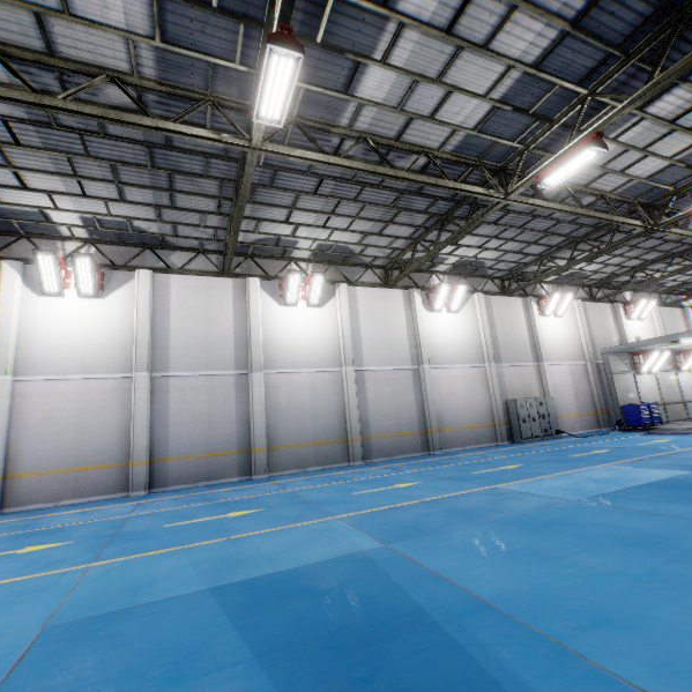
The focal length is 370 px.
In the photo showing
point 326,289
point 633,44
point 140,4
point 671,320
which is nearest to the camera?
point 140,4

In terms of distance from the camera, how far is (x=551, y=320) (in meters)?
22.1

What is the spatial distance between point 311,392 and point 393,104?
10517 millimetres

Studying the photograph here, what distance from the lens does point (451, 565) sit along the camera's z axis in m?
4.46

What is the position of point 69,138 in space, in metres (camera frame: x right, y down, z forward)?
(-6.79, -5.12, 9.08)

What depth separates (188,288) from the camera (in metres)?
14.5

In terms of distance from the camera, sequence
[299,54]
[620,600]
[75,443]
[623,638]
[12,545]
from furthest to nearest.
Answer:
[75,443] > [12,545] > [299,54] > [620,600] > [623,638]

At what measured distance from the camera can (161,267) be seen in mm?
14370

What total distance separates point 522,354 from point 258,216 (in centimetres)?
1581

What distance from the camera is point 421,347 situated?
17.8 metres

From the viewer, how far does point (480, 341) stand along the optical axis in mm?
19631

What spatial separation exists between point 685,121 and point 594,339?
1543 cm

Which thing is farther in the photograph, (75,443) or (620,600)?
(75,443)

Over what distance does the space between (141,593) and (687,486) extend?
9.48m

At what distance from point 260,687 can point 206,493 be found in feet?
32.0

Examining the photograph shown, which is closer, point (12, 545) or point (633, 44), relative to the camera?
point (12, 545)

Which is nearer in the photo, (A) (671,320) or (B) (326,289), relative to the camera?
(B) (326,289)

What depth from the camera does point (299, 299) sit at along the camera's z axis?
16217 mm

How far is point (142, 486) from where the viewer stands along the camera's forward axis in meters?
12.4

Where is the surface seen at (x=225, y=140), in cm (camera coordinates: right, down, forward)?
(-263, -450, 807)

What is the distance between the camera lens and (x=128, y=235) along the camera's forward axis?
13.6 m

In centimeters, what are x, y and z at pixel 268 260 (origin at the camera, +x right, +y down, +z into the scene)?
(-338, -374, 1612)

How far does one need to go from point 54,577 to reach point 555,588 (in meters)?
6.48
